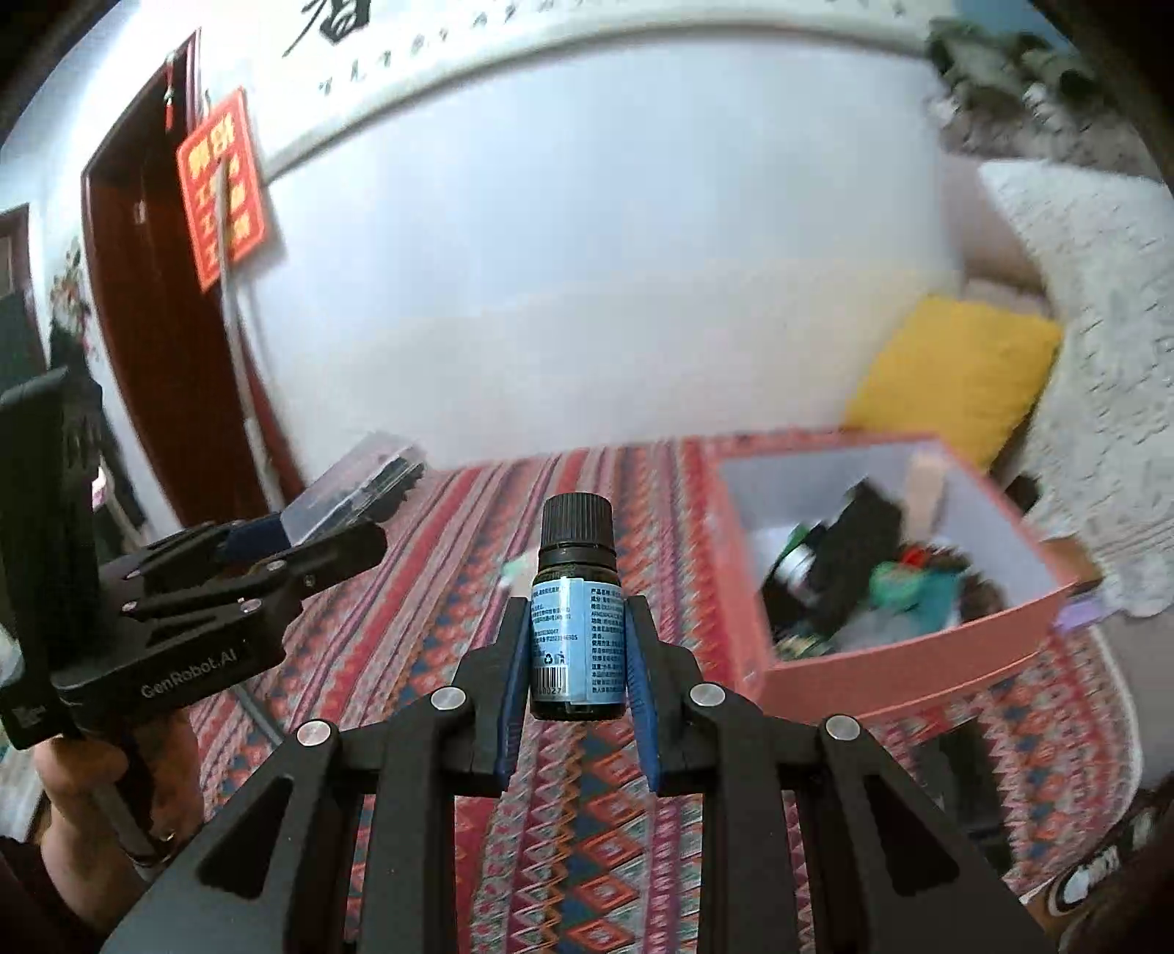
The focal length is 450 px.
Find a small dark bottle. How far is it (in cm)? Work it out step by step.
Pixel: (577, 597)
Opposite edges: (531, 606), (624, 606)
Size in the image = 624 − 531 = 93 px
True size ≈ 2.2 cm
Distance from the camera = focal length × true size ÷ size in the image = 450 × 2.2 ÷ 93 = 10.6 cm
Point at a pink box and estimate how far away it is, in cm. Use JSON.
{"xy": [760, 494], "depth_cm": 53.2}
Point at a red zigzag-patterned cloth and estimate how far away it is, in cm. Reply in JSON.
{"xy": [580, 859], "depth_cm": 26.2}
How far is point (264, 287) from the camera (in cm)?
81.9
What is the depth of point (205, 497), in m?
1.356
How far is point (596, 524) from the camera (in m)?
0.117
